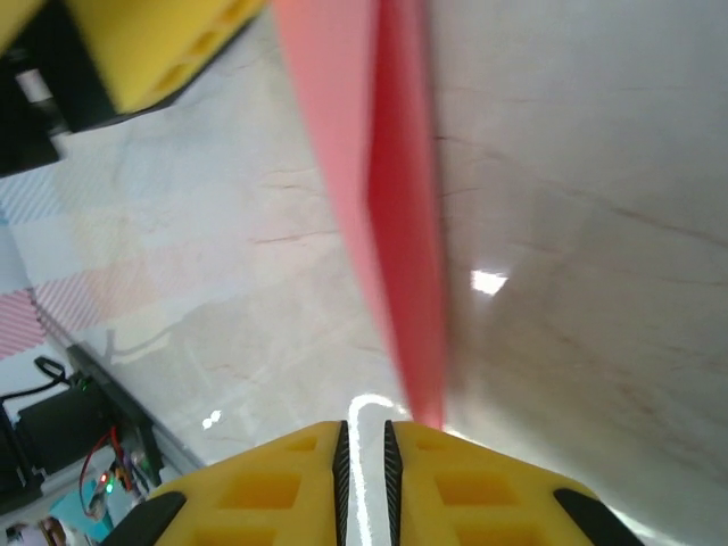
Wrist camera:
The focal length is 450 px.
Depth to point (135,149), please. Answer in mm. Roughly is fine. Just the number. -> 191
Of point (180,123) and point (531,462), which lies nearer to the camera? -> point (531,462)
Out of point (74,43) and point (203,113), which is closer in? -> point (74,43)
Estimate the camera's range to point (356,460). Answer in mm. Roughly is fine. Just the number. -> 147
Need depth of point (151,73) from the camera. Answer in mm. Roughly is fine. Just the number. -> 96
